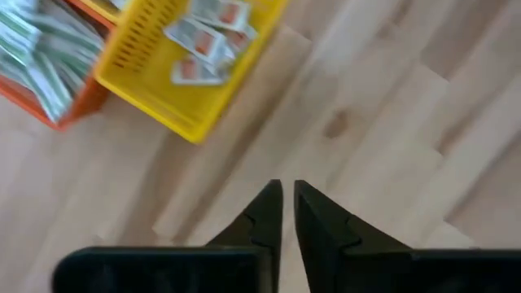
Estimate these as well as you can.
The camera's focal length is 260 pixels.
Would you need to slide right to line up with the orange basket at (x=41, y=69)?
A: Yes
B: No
B
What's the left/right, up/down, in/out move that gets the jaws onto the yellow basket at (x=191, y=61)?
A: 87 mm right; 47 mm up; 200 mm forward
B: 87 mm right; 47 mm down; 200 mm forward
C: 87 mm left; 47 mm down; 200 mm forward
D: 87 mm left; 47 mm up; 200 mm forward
D
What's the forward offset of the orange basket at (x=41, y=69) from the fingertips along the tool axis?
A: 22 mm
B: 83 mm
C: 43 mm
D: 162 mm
D
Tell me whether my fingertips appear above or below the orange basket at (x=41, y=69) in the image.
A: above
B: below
B
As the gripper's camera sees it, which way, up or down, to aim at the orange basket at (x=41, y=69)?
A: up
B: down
A
